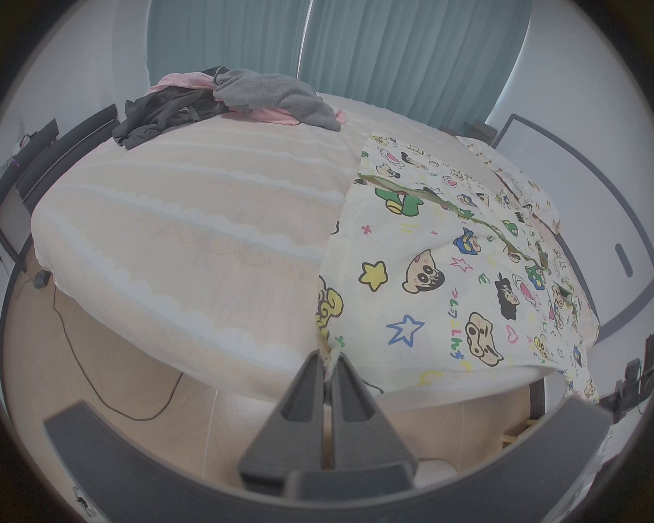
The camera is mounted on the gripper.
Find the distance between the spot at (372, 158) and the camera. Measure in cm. It's 23.8 centimeters away.
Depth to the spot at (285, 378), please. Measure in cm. Its depth is about 9.2 centimeters.
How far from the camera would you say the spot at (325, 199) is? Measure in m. 0.174 meters, roughly.
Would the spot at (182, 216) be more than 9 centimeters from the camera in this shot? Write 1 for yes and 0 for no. 1
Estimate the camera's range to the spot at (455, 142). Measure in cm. 75.9 centimeters or so.
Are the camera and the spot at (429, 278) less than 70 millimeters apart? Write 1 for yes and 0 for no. 0
